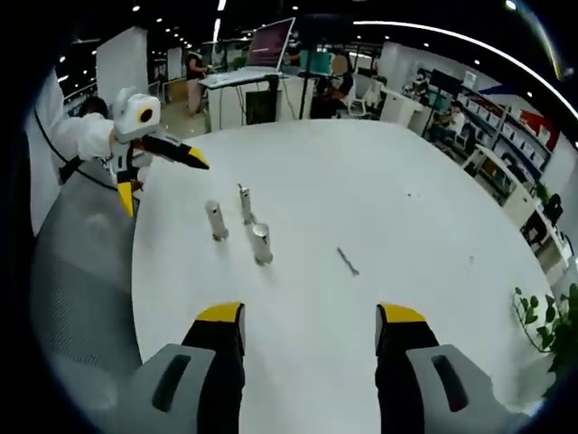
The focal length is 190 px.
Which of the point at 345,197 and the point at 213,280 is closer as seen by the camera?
the point at 213,280

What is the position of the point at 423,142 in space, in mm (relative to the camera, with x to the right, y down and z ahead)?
(612, -396, 762)

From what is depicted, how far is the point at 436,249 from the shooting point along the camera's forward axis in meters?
0.30

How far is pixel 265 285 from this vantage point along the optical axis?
0.766 feet

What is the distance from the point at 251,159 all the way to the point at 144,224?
28.4 centimetres

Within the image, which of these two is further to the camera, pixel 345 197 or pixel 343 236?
pixel 345 197

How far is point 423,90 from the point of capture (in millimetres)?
2744

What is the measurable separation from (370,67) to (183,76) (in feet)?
16.14

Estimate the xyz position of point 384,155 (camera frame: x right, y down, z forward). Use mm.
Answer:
(263, -209, 541)

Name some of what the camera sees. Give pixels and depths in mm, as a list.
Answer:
- loose cotter pin [347,261]: 271 mm

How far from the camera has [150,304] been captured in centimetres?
18.2

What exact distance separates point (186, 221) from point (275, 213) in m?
0.16

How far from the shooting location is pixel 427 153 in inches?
25.92

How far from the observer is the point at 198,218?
0.961 ft

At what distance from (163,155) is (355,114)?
8.152ft

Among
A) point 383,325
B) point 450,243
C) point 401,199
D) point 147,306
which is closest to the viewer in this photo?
point 383,325

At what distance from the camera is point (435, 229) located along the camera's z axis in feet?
1.12

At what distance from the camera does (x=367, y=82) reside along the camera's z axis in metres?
2.18
